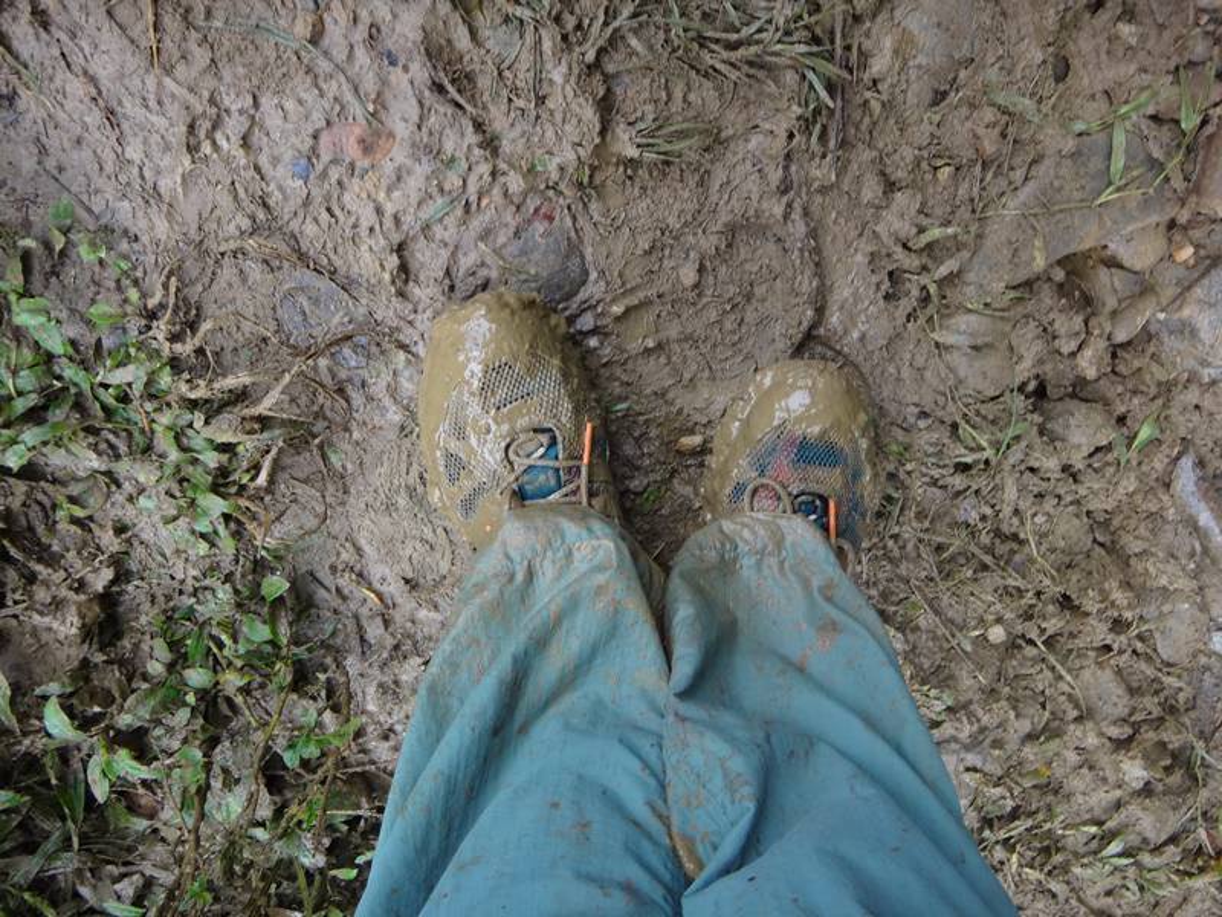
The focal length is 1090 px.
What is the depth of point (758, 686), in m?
0.570
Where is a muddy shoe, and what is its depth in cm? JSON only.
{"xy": [509, 414], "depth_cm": 69.5}
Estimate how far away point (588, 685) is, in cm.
56.4
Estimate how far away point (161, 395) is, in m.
0.682
